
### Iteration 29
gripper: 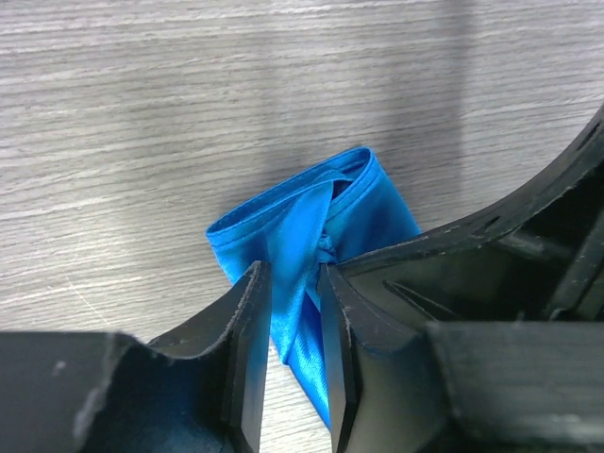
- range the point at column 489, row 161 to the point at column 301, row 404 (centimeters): 16
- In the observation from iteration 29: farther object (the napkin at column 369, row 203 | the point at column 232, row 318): napkin at column 369, row 203

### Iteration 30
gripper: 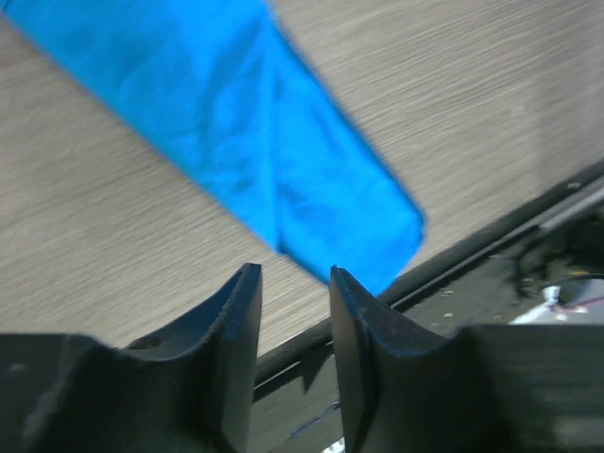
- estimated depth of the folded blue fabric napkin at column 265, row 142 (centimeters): 20
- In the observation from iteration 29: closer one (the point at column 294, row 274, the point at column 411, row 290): point at column 411, row 290

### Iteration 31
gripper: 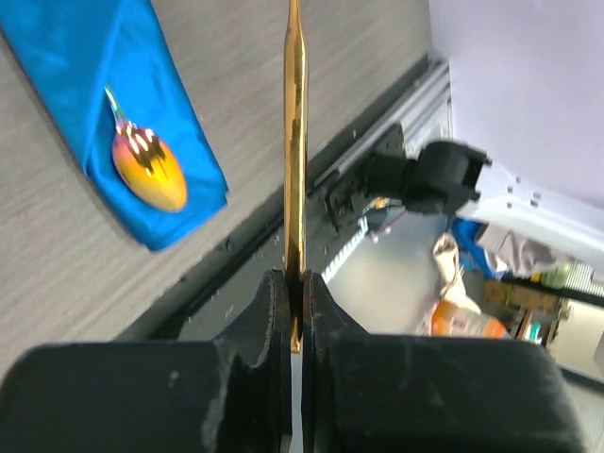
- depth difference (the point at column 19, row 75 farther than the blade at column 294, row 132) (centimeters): 11
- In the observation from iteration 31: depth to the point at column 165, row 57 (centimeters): 27
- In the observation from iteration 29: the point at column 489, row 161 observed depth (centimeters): 19
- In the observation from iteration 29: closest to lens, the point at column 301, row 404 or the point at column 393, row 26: point at column 393, row 26
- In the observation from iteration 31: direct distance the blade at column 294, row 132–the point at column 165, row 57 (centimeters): 21
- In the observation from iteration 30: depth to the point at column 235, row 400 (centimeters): 9
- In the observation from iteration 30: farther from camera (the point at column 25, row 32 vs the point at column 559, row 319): point at column 559, row 319
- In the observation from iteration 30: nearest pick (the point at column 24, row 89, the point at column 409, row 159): point at column 24, row 89
